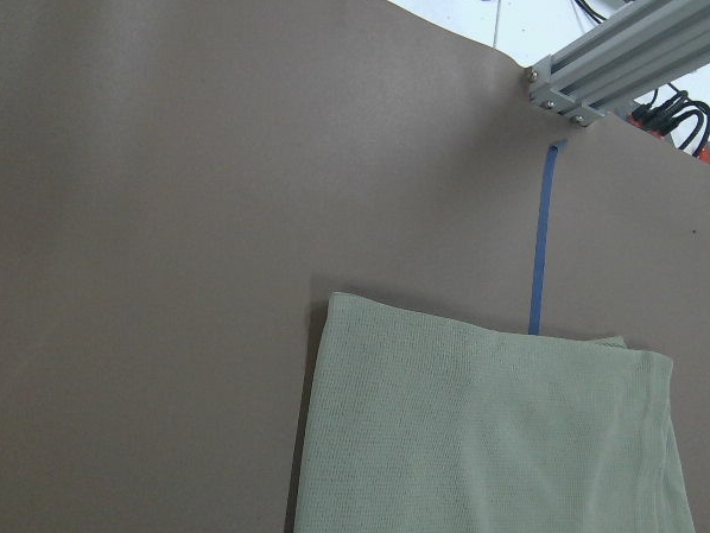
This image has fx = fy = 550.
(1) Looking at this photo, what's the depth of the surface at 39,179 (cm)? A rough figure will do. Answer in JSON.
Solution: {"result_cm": 29}
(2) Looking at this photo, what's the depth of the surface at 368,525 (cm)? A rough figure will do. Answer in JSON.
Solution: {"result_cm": 34}
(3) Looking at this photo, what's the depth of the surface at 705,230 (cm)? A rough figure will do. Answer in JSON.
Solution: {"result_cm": 54}
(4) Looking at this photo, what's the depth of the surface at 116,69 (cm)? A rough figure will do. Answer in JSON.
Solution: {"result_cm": 32}
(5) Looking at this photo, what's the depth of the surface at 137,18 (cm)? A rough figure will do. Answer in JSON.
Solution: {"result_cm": 33}
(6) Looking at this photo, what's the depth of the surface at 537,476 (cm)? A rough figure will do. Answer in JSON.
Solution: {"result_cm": 40}
